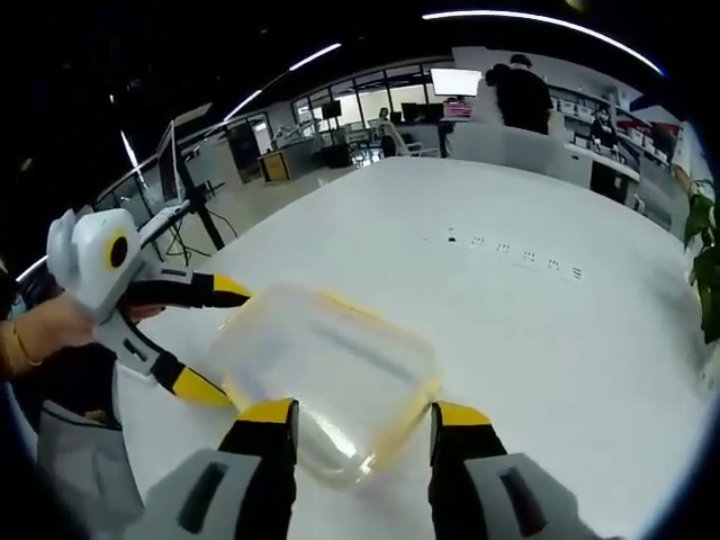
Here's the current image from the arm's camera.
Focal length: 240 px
Q1. Estimate how far from the lens pixel (456, 339) is. In m, please. No need to be exact.
A1. 0.2 metres

Q2. Estimate how far from the lens pixel (201, 156) is. In m, please. No need to be exact.
A2. 3.9 metres

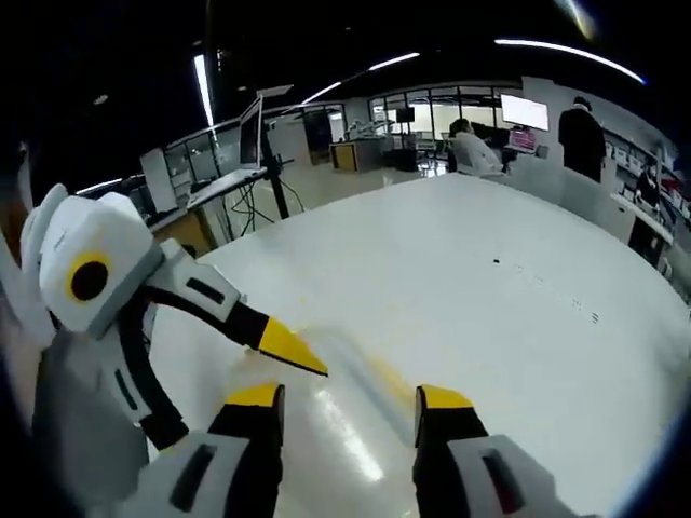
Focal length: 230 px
Q3. Estimate how far from the lens pixel (528, 353) is. In m, please. No need to be exact.
A3. 0.2 metres

Q4. Estimate how far from the lens pixel (312, 186) is. In m, please. No need to be exact.
A4. 3.6 metres

